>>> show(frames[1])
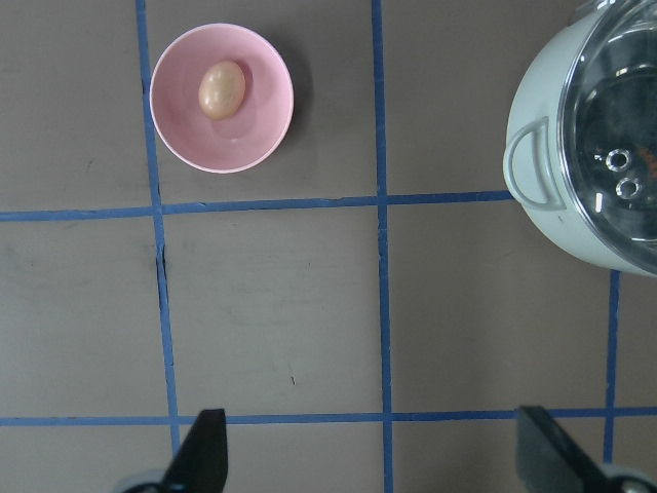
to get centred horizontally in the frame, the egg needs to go right.
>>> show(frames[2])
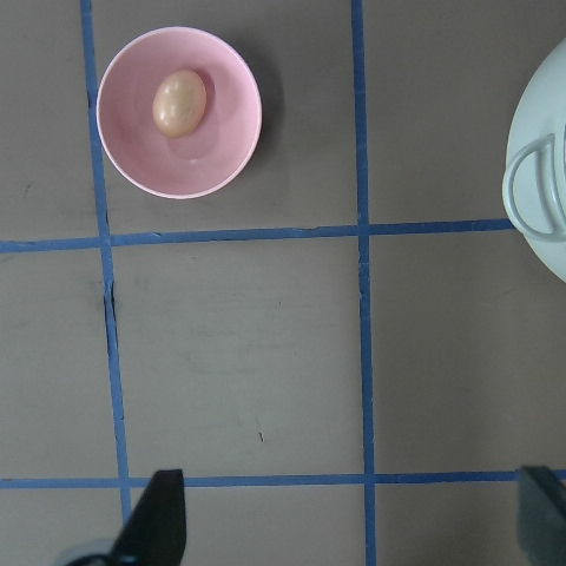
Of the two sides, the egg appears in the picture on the left.
